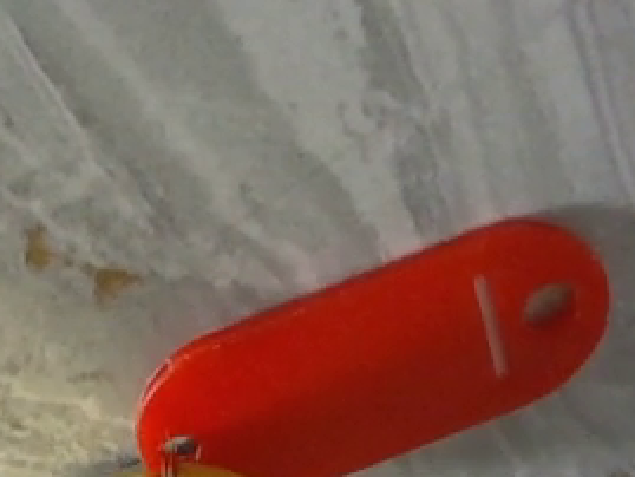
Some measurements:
[request] Distance of the red-headed key at <374, 355> from the lens? Reply in plain English.
[reply] The red-headed key at <374, 355> sits about 9.4 centimetres away.
[request] What's the camera's distance to the spot at pixel <610, 242>? Reply in plain English.
[reply] The spot at pixel <610, 242> sits about 9.6 centimetres away.
[request] Estimate how far from the lens the spot at pixel <534, 464> is. Reply in plain English.
[reply] The depth is 11.2 centimetres.
[request] How far away from the viewer does the spot at pixel <494, 423> sit? Reply in plain English.
[reply] 10.6 centimetres.
